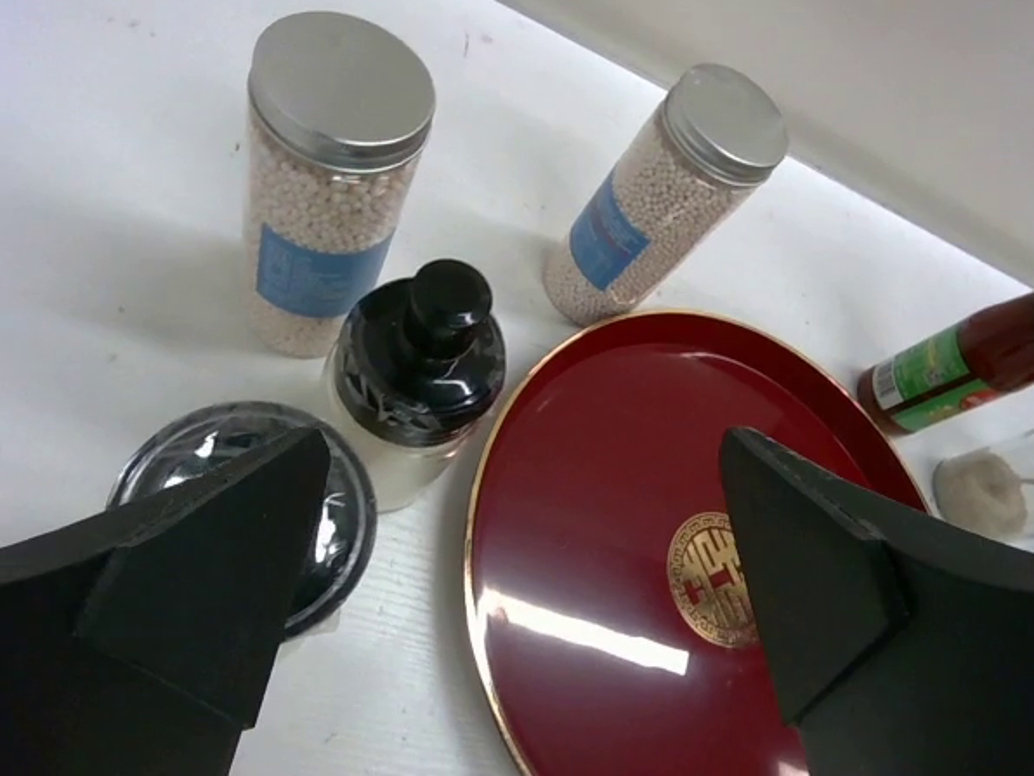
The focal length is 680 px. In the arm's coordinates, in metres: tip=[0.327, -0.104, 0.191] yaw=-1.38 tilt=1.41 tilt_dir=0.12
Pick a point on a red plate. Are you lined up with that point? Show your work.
Red plate: pixel (618, 653)
Spot straight below the gripper: (361, 593)
Gap right in the image: about 0.122 m
Gap up in the image: about -0.019 m
Image right, in the arm's axes = (cos(yaw), sin(yaw)) = (cos(-1.38), sin(-1.38)) = (0.190, -0.982)
Image up, in the arm's axes = (-sin(yaw), cos(yaw)) = (0.982, 0.190)
Move = gap right * image right + gap up * image up = 0.122 * (0.190, -0.982) + (-0.019) * (0.982, 0.190) = (0.005, -0.123) m
Goal = tip + move = (0.327, -0.104) + (0.005, -0.123) = (0.332, -0.227) m
Length of the move = sqrt(0.005^2 + (-0.123)^2) = 0.123 m
Lined up (within 0.02 m)? 0.123 >= 0.02, so no
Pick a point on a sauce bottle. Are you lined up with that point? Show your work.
Sauce bottle: pixel (1012, 342)
Spot straight below the gripper: (361, 593)
Gap right in the image: about 0.323 m
Gap up in the image: about 0.140 m
Image right, in the arm's axes = (cos(yaw), sin(yaw)) = (cos(-1.38), sin(-1.38)) = (0.190, -0.982)
Image up, in the arm's axes = (-sin(yaw), cos(yaw)) = (0.982, 0.190)
Move = gap right * image right + gap up * image up = 0.323 * (0.190, -0.982) + 0.140 * (0.982, 0.190) = (0.199, -0.291) m
Goal = tip + move = (0.327, -0.104) + (0.199, -0.291) = (0.526, -0.395) m
Length of the move = sqrt(0.199^2 + (-0.291)^2) = 0.353 m
Lined up (within 0.02 m)? 0.353 >= 0.02, so no
